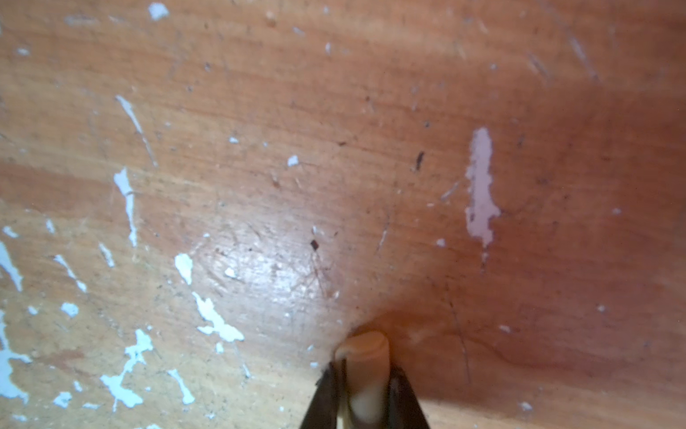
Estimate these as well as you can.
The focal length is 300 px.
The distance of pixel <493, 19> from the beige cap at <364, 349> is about 84 millimeters.
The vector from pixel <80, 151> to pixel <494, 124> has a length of 117 millimeters.
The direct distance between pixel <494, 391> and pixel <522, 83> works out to 83 millimeters.
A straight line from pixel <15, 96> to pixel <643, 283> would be 181 millimeters long.
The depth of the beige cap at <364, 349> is 86 millimeters.
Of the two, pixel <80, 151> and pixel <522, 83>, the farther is pixel <80, 151>.
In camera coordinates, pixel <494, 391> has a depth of 89 millimeters.
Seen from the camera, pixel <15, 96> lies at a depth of 94 millimeters.
